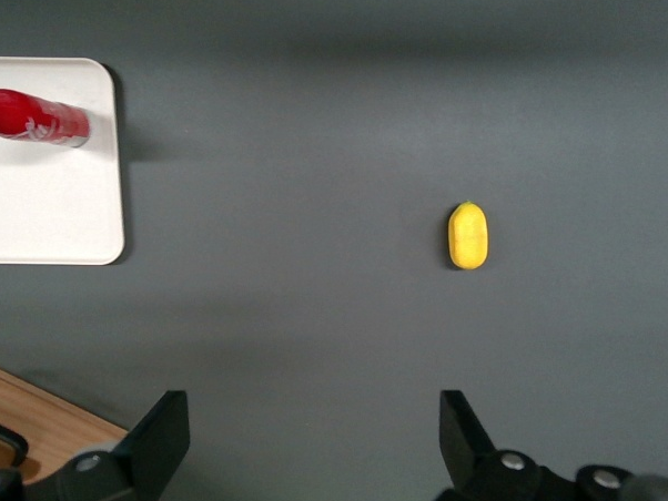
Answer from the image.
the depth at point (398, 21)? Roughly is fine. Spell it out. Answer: Fifty-three centimetres.
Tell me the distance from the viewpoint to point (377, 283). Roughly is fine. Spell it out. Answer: Fifty-nine centimetres.
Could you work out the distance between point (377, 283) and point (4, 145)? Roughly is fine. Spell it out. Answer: Fifty-three centimetres.
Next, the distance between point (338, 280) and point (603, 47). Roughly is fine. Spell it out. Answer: Forty-six centimetres.
